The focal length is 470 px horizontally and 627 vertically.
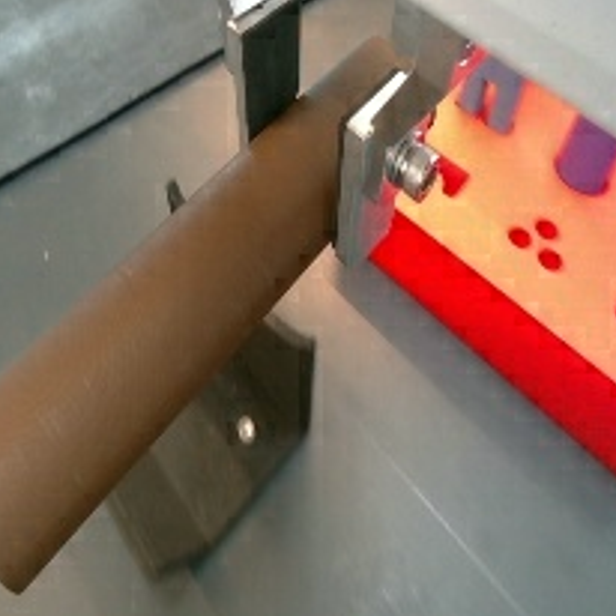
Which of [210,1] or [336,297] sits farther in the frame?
[210,1]

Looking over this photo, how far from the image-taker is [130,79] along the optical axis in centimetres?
41.4

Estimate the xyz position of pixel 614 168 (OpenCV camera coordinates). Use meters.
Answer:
(0.201, -0.069, 0.309)

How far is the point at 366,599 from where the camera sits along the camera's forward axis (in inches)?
9.69

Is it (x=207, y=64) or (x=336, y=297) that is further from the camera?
(x=207, y=64)

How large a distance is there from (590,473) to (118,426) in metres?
0.276

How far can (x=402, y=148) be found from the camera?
4.64 inches

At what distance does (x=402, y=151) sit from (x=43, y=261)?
1.022 feet

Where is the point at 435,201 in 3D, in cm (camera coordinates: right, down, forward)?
(8.3, -5.3, 30.7)

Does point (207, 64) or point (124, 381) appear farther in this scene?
point (207, 64)

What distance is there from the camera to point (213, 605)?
242mm

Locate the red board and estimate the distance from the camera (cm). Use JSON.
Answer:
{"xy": [545, 258], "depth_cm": 29.7}

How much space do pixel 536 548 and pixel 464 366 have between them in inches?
3.47

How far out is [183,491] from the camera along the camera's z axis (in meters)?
0.260

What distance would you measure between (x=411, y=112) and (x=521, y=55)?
0.175ft

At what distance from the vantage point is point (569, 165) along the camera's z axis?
314 mm

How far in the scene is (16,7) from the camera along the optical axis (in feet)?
1.213

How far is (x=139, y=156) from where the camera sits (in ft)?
1.287
